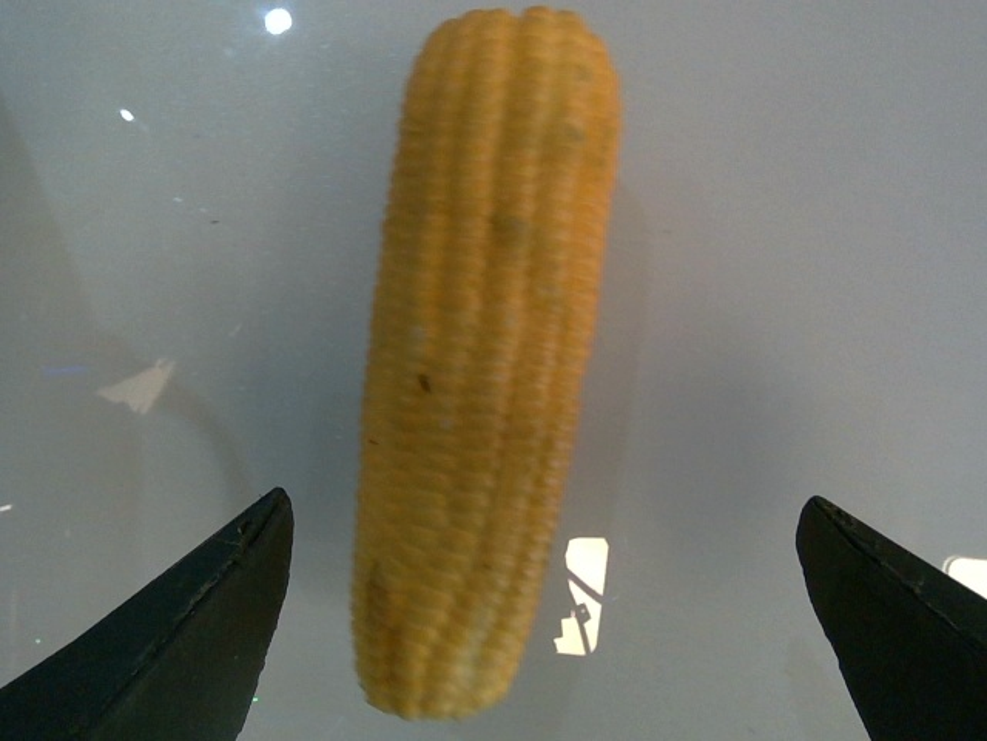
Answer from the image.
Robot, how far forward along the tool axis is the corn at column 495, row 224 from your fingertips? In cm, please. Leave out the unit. 4.3
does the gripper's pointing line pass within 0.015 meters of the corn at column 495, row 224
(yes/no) No
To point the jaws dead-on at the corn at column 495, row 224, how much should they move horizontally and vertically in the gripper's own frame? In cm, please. left 0.8, up 3.5
